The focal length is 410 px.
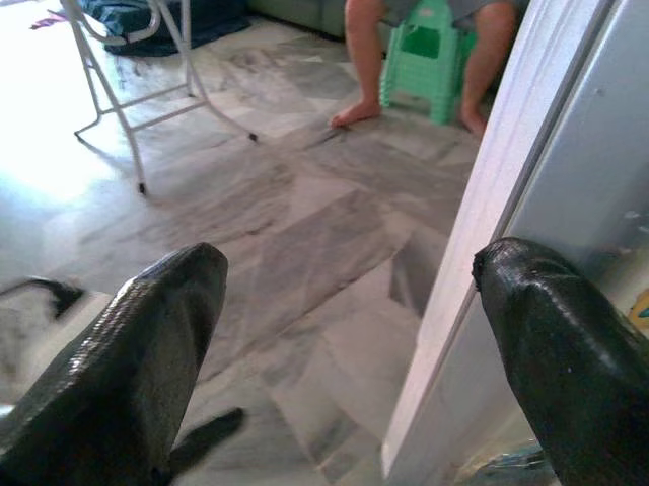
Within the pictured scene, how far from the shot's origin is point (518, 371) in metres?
0.081

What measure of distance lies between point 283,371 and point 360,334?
210mm

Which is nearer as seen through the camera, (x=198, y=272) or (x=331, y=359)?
(x=198, y=272)

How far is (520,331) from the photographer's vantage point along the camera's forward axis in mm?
79

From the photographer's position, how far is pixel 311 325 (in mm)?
1055

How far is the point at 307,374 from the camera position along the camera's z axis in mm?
971

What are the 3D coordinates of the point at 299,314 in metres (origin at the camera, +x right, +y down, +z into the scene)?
(-0.069, 0.198, 1.078)

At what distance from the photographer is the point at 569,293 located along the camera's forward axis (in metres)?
0.069

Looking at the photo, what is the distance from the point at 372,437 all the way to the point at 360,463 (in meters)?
0.056

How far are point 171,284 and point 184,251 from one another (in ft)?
0.055

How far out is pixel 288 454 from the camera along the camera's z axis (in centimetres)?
86.5

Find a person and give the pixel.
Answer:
(367,56)

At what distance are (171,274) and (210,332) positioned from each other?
0.87 inches

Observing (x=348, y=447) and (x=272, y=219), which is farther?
(x=272, y=219)

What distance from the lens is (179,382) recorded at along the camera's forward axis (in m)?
0.077

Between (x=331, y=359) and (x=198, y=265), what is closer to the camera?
(x=198, y=265)

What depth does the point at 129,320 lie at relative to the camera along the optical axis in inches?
2.57

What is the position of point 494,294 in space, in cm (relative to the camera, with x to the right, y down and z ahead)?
(3.7, 1.2, 8.9)
